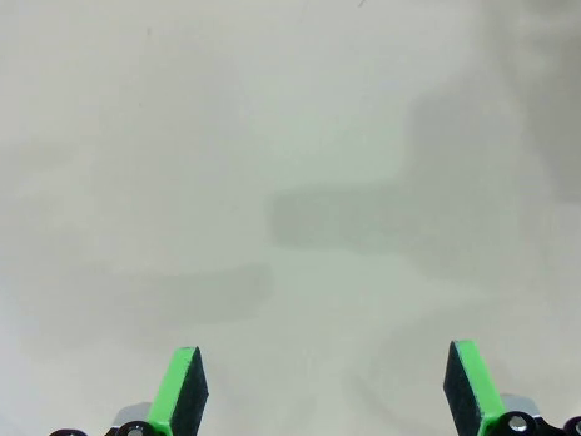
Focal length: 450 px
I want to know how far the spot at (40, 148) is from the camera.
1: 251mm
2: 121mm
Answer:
1
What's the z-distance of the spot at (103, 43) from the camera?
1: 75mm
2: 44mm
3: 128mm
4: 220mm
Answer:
4
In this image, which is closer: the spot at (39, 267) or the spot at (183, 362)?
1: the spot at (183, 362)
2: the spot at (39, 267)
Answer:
1
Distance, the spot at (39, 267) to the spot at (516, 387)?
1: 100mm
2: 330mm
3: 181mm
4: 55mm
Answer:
2
